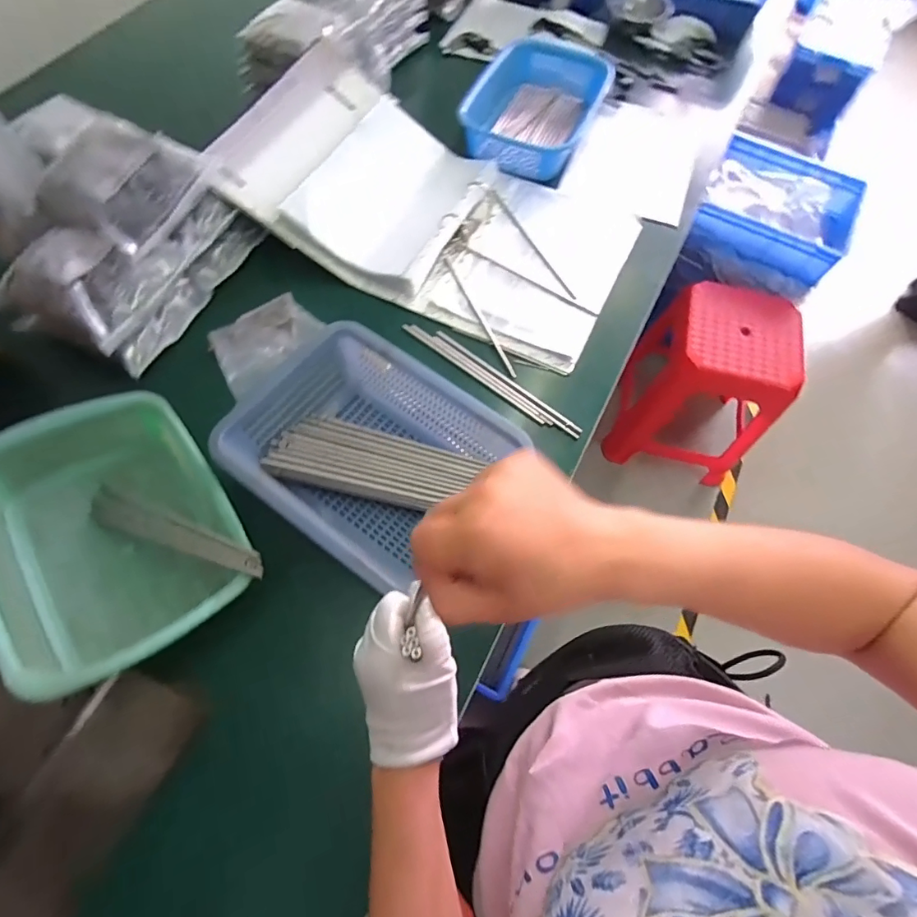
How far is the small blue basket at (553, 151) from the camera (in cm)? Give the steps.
Opposite edges: (576, 44), (499, 170)
Physical size ≈ 26.0 cm
Size in pixels = √((576 - 499)² + (170 - 44)²) = 148 px
Focal length ≈ 480 px
Depth = focal length · physical size / size in pixels = 480 · 26.0 / 148 = 84.3 cm
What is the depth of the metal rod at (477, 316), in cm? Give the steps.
Opposite edges: (445, 256), (515, 378)
Physical size ≈ 20.8 cm
Size in pixels = √((515 - 445)² + (378 - 256)²) = 141 px
Depth = focal length · physical size / size in pixels = 480 · 20.8 / 141 = 70.8 cm
